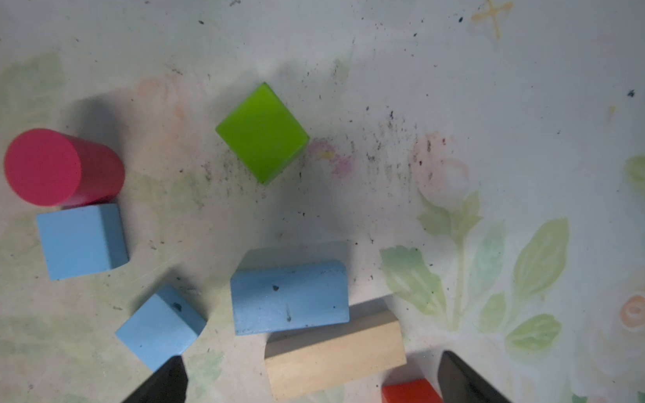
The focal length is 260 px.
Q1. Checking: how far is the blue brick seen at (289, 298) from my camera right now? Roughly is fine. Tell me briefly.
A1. It's roughly 5 inches from the lens.

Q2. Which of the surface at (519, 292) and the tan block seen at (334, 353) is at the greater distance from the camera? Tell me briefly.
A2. The farther one is the surface at (519, 292).

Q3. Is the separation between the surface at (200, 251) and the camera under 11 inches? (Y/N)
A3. Y

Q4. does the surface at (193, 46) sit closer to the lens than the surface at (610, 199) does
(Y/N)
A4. Y

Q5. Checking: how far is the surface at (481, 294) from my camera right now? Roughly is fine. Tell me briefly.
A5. The surface at (481, 294) sits about 7 inches away.

